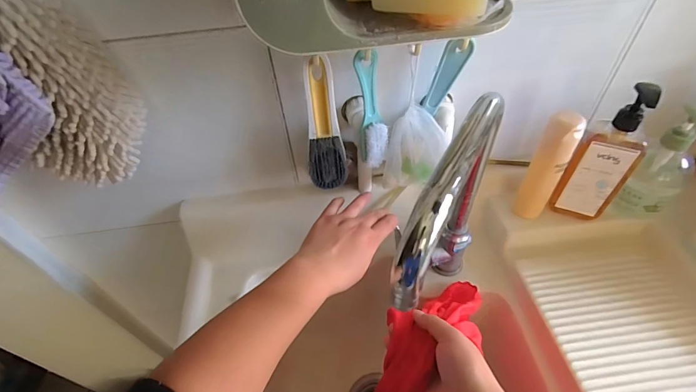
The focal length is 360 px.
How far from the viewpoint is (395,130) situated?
458 mm

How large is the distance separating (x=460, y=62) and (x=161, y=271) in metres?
0.78

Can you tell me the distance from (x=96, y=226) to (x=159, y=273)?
0.20 m

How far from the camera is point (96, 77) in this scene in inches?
14.70

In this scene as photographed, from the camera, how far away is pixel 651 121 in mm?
583

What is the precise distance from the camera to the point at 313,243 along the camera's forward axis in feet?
1.27

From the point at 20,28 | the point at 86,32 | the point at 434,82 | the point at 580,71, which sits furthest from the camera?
the point at 580,71

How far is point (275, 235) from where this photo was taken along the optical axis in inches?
23.84

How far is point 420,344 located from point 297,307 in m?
0.13

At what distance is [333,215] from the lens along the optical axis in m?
0.43

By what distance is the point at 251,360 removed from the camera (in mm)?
276

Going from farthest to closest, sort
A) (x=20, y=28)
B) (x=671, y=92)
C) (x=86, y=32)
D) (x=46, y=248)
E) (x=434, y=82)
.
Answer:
(x=46, y=248)
(x=671, y=92)
(x=434, y=82)
(x=86, y=32)
(x=20, y=28)

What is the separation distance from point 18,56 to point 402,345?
1.490 ft

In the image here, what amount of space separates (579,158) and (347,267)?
0.34m

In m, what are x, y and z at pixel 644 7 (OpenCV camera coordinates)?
(0.353, -0.225, 0.433)

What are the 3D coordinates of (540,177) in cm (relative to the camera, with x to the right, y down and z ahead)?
(26.3, -2.5, 49.6)

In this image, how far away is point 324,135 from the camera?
0.46 meters

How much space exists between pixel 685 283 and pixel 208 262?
2.256ft

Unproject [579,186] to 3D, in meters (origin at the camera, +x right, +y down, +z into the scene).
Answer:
(0.323, -0.014, 0.507)

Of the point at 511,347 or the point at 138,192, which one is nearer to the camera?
the point at 511,347

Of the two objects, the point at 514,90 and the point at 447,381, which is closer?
the point at 447,381

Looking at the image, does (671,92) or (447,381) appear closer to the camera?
(447,381)

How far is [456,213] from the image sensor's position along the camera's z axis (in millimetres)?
474
